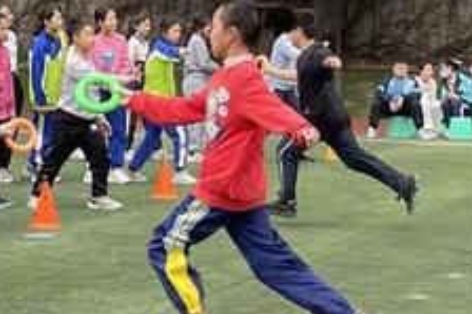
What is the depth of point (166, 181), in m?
12.824
